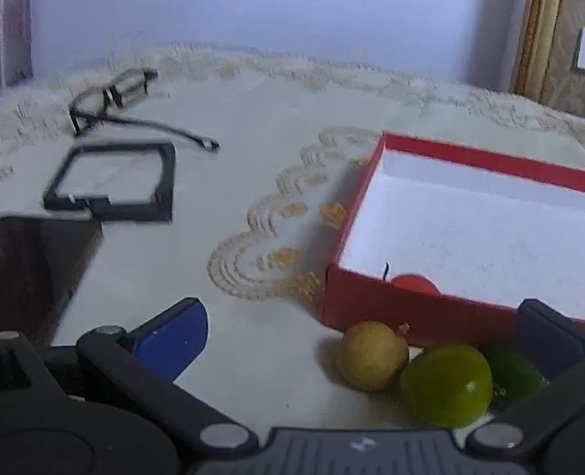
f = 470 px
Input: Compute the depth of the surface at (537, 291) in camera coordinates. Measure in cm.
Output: 24
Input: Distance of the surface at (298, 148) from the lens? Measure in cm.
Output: 40
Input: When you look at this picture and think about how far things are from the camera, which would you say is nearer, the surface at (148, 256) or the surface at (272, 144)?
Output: surface at (148, 256)
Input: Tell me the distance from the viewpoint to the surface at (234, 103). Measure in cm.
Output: 50
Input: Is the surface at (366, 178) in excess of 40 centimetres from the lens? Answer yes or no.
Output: no
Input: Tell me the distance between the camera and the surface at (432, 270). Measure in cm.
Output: 25
